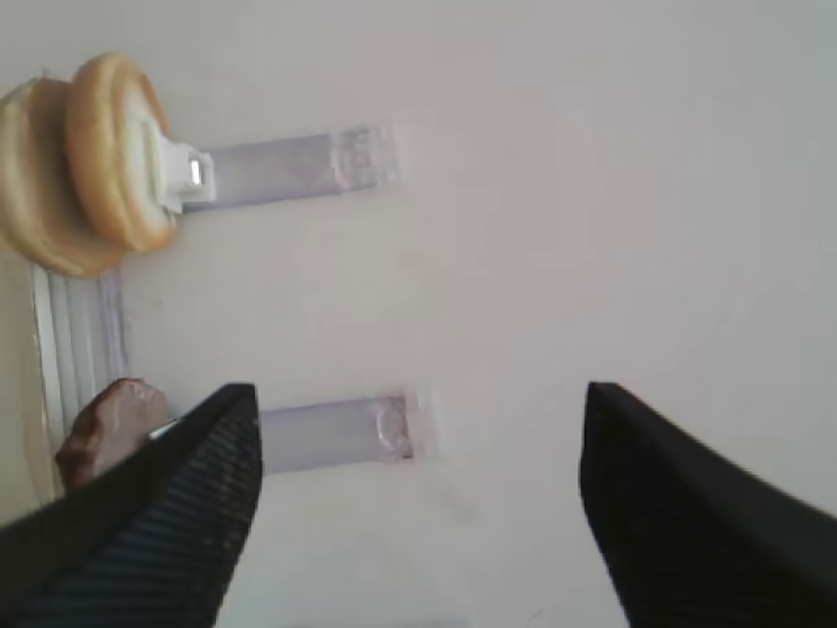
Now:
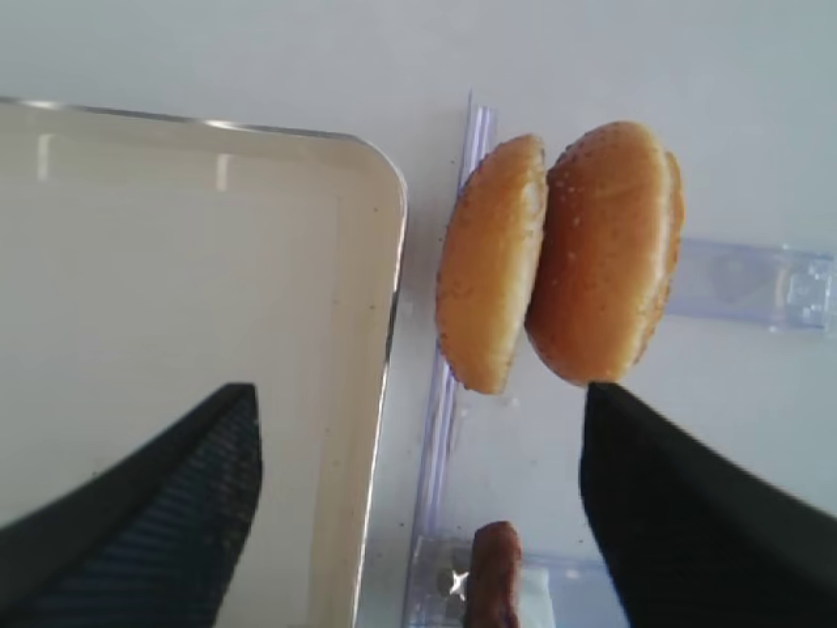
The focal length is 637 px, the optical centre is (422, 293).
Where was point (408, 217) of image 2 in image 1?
hidden
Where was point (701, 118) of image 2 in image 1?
[245, 50]
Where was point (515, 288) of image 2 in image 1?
[8, 176]
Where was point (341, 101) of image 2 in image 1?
out of view
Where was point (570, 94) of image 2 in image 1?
[145, 56]
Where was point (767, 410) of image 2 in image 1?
[354, 258]
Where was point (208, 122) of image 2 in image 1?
out of view
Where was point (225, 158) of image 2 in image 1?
out of view
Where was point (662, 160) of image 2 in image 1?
[106, 66]
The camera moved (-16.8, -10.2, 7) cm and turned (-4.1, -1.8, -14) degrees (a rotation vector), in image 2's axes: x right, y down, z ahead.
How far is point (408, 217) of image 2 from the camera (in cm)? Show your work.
Same point in image 1: hidden, so can't triangulate
Depth by eye ≈ 28.7 cm
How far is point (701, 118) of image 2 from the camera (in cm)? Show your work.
Same point in image 1: (245, 50)
Lens distortion: small
Without the rotation = (245, 50) rotated by (4.1, 1.8, 14) degrees = (332, -36)
Shift in x = 332 - 701 = -369 px
Pixels from centre = 332 - 422 = -90 px
Depth = (focal length · move right - pixels from centre · move ahead) / shift = (637 · (-16.8) - (-90) · 7) / (-369) = (-10701.6 - (-630)) / (-369) = -10071.6 / (-369) = 27.3 cm
